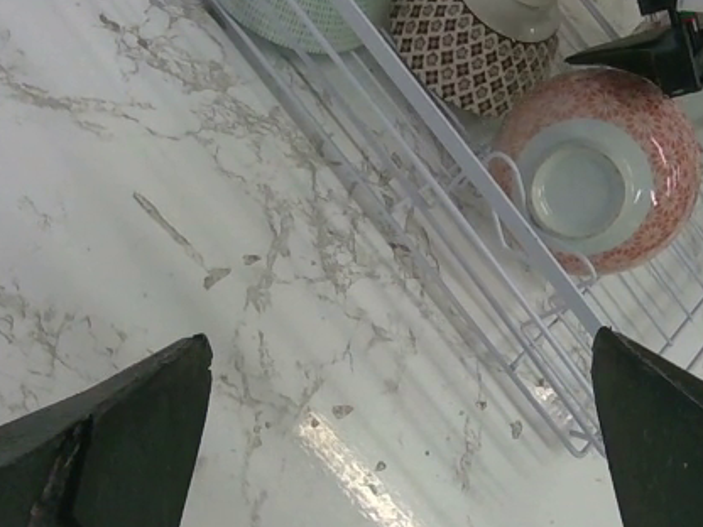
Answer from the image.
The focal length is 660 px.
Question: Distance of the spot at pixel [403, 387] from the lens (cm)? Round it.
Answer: The spot at pixel [403, 387] sits about 35 centimetres away.

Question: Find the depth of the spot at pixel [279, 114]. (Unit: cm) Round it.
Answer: Around 38 centimetres.

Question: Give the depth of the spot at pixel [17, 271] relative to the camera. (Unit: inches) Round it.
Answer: I'd estimate 12 inches.

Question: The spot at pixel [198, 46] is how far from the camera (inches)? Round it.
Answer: It's 15 inches away.

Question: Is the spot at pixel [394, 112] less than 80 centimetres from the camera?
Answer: yes

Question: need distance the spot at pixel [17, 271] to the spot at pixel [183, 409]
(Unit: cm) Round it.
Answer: The distance is about 21 centimetres.

